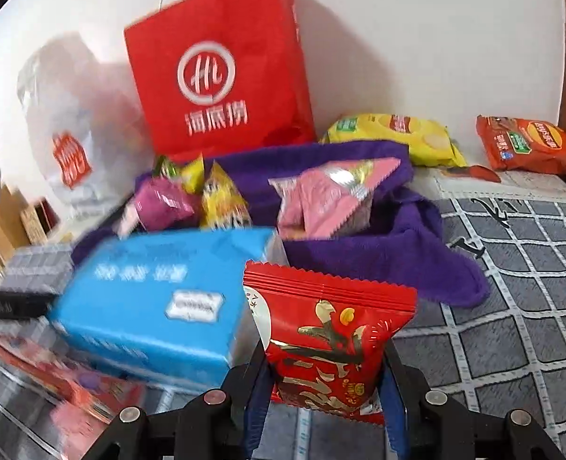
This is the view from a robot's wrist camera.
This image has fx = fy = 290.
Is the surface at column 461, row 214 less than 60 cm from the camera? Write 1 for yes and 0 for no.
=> 1
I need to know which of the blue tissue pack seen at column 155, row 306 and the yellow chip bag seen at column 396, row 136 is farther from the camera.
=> the yellow chip bag
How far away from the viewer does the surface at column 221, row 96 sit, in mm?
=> 343 mm
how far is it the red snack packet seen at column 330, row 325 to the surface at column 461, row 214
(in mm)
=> 202 mm
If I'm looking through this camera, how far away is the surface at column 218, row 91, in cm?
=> 34.0 cm
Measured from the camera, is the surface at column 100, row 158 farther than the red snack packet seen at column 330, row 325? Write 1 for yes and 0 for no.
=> 1
